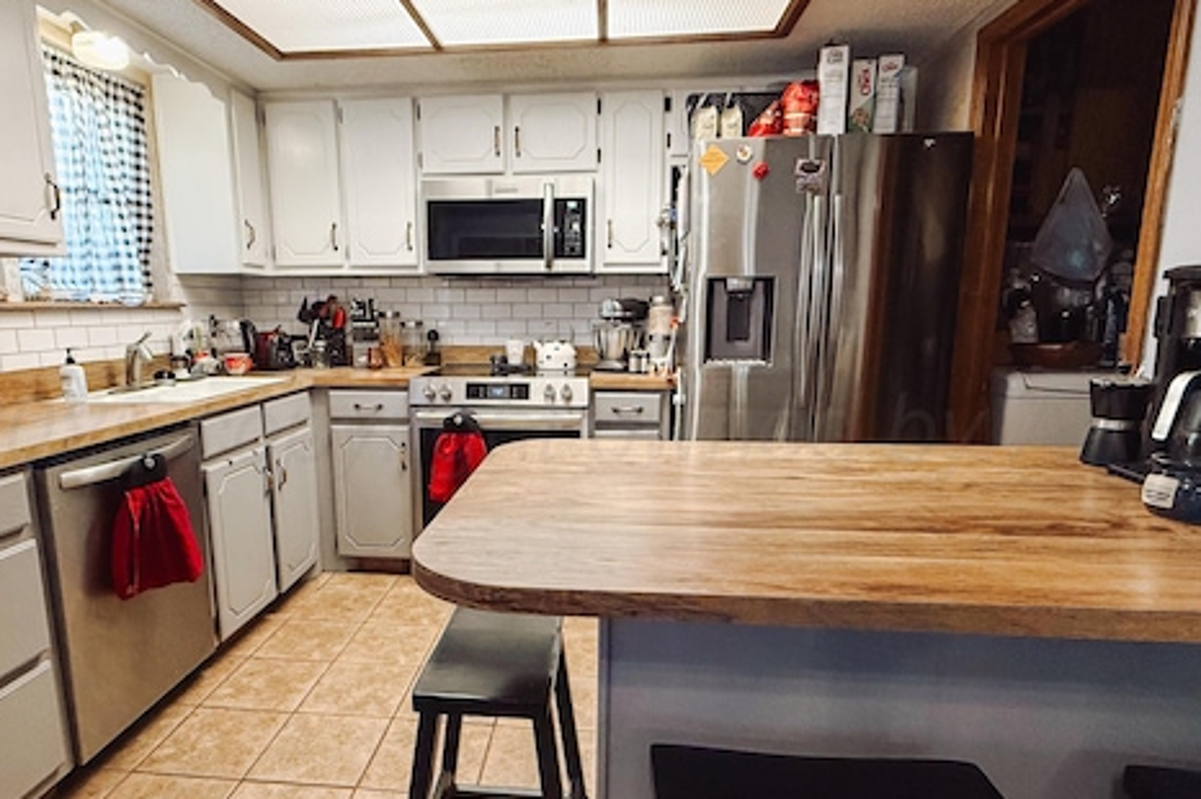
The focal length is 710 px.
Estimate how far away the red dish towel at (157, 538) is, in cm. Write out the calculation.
Endpoints: (157, 479), (156, 589)
Real size ≈ 30.2 cm
Size in the image = √((157 − 156)² + (589 − 479)²) = 110 px
Depth = focal length × real size ÷ size in the image = 710 × 30.2 ÷ 110 = 194.9 cm
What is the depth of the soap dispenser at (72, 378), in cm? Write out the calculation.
Endpoints: (70, 349), (74, 401)
Real size ≈ 17.2 cm
Size in the image = √((74 − 70)² + (401 − 349)²) = 52 px
Depth = focal length × real size ÷ size in the image = 710 × 17.2 ÷ 52 = 234.8 cm
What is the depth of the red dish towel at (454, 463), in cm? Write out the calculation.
Endpoints: (447, 431), (447, 503)
Real size ≈ 30.5 cm
Size in the image = 503 − 431 = 72 px
Depth = focal length × real size ÷ size in the image = 710 × 30.5 ÷ 72 = 300.8 cm
